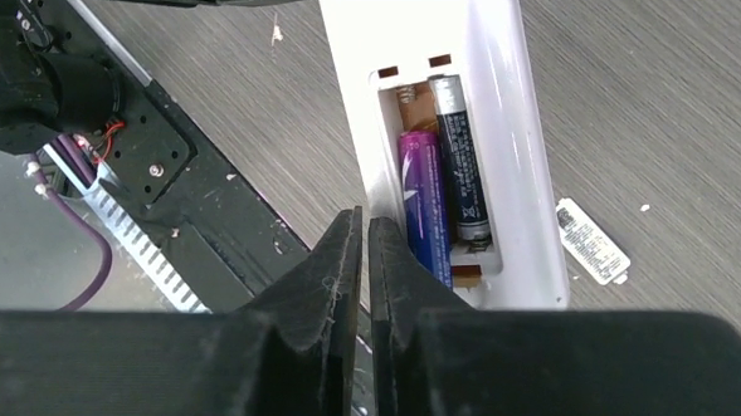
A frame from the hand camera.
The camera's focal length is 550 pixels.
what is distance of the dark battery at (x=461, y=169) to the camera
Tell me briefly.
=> Around 13.4 cm.
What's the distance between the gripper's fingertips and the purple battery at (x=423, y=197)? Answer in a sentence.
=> The purple battery at (x=423, y=197) is 2.3 cm away.
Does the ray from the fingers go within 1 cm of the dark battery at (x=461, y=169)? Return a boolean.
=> False
